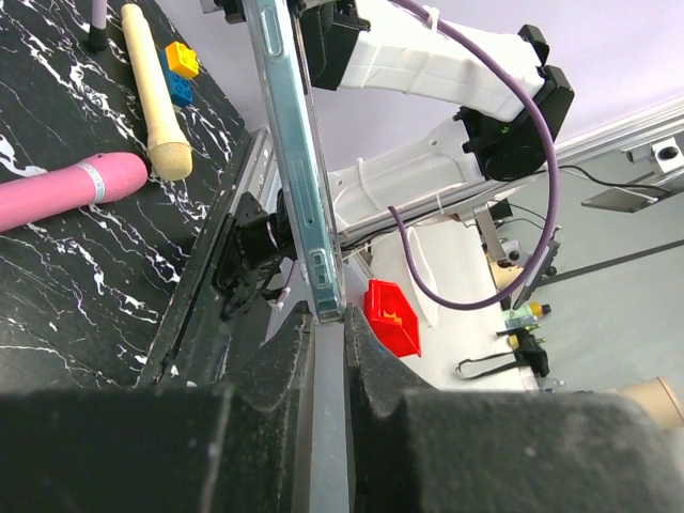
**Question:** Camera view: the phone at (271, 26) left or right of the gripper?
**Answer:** Left.

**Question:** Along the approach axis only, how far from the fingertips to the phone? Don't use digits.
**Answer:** Three centimetres.

